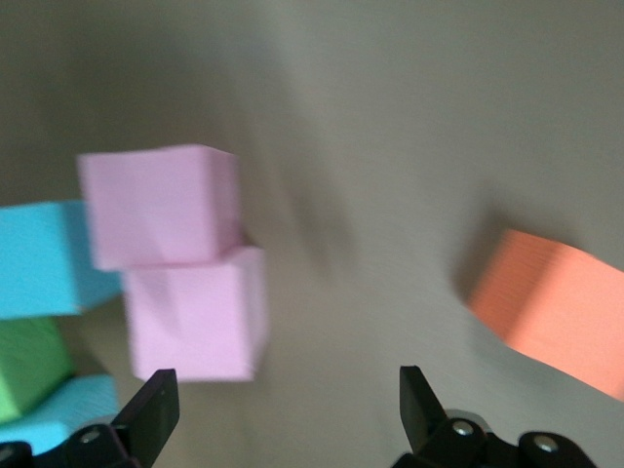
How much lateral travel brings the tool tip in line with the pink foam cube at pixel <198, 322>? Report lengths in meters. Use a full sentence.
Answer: The TCP must translate sideways to align with the pink foam cube at pixel <198, 322>, by 0.047 meters to the left.
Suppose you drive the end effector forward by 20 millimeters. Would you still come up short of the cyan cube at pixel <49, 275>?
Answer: yes
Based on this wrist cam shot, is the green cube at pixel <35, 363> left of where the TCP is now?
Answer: yes
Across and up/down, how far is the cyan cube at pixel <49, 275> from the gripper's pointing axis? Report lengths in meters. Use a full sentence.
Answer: The sideways and vertical offset from the gripper's axis to the cyan cube at pixel <49, 275> is 0.124 meters to the left and 0.036 meters up.
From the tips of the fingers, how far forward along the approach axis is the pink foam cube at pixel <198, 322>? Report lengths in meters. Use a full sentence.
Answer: The axial distance from the jaws to the pink foam cube at pixel <198, 322> is 0.028 meters.
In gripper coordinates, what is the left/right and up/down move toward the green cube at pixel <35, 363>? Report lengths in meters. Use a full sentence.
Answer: Aligning the claw with the green cube at pixel <35, 363> in the tool frame takes 0.161 meters to the left and 0.027 meters down.
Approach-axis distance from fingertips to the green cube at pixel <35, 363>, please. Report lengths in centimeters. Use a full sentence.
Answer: Ignoring sideways offset, the green cube at pixel <35, 363> is ahead of the fingertips along the approach axis by 6.6 centimeters.
